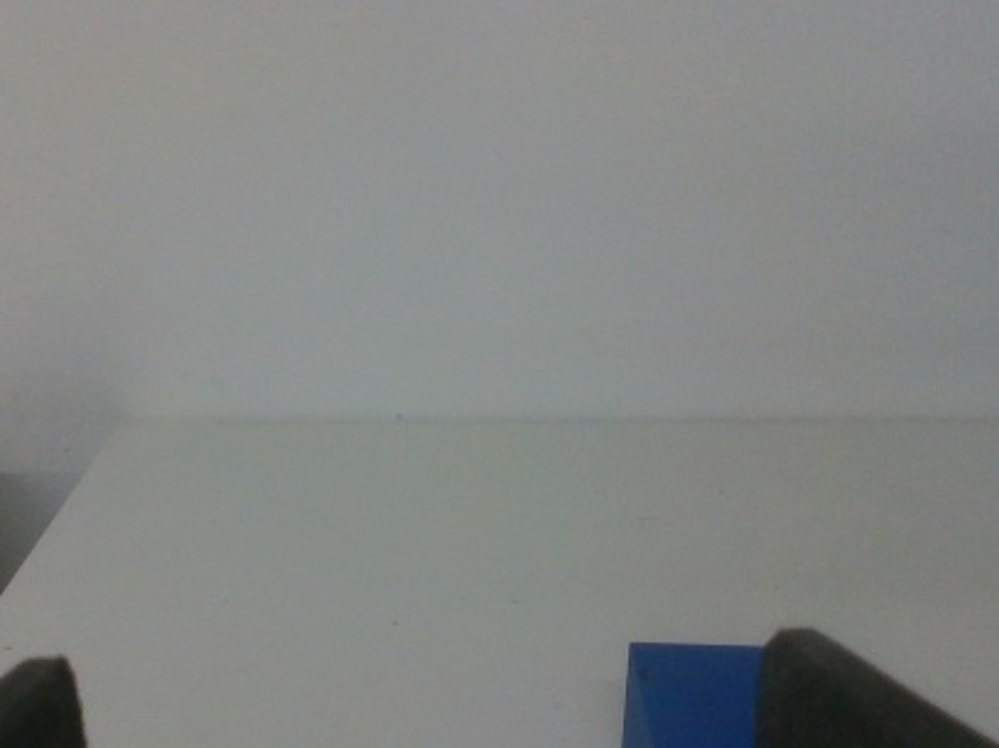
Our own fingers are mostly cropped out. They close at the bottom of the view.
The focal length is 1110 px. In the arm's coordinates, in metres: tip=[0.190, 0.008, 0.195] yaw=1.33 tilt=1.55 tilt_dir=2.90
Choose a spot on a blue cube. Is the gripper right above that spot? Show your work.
Blue cube: pixel (690, 678)
Where the gripper would land: below the image
Error right in the image ≈ 0.082 m
Error up in the image ≈ 0.180 m
Image right, in the arm's axes = (cos(yaw), sin(yaw)) = (cos(1.33), sin(1.33)) = (0.238, 0.971)
Image up, in the arm's axes = (-sin(yaw), cos(yaw)) = (-0.971, 0.238)
Move = error right * image right + error up * image up = 0.082 * (0.238, 0.971) + 0.180 * (-0.971, 0.238) = (-0.155, 0.122) m
Target = tip + move = (0.190, 0.008) + (-0.155, 0.122) = (0.035, 0.130) m
Length of the move = sqrt((-0.155)^2 + 0.122^2) = 0.197 m
Lined up (within 0.02 m)? 0.197 >= 0.02, so no
